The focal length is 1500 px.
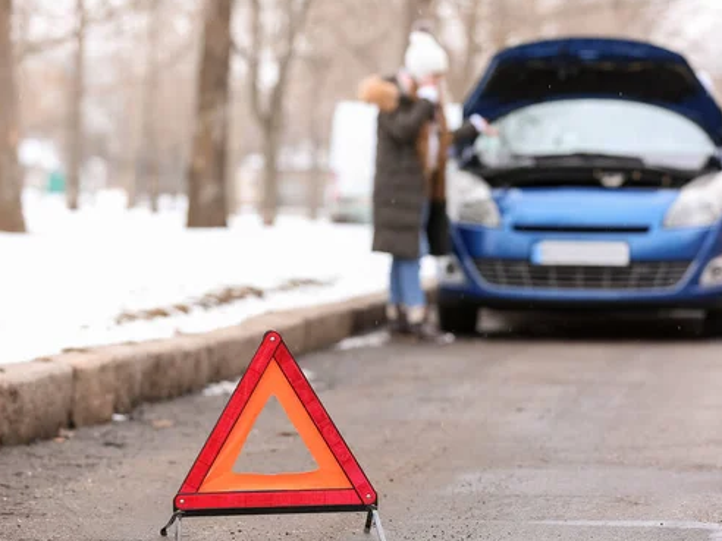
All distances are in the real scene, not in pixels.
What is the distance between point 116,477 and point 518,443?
5.12 feet

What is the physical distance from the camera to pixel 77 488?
4970 millimetres

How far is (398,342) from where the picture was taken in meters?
9.87

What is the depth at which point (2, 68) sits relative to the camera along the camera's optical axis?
13.7 meters

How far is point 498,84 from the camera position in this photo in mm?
10709

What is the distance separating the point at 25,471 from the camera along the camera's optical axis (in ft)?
17.2

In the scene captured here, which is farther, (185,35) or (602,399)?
(185,35)

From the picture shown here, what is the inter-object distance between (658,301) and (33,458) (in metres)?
5.13

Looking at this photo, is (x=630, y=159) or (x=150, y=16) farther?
(x=150, y=16)

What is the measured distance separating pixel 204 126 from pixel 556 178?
6862 millimetres

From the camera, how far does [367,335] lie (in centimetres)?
1037

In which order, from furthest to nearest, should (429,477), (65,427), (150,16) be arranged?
1. (150,16)
2. (65,427)
3. (429,477)

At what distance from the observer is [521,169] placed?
9.84 metres

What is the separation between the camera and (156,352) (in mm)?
6965

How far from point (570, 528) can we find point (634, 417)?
2292 mm

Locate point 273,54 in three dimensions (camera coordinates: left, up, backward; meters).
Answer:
(2.09, 5.17, -36.02)

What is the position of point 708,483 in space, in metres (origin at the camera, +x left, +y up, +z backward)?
(-1.14, -0.70, -4.90)

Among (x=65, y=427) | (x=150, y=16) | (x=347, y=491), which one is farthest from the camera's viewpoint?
(x=150, y=16)

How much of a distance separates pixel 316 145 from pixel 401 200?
43769 mm

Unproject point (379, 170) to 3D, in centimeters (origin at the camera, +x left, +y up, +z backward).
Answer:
(-12, 66, -992)

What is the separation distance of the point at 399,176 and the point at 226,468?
5.88 m

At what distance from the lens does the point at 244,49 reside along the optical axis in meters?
31.0

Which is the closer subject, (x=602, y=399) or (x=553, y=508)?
(x=553, y=508)
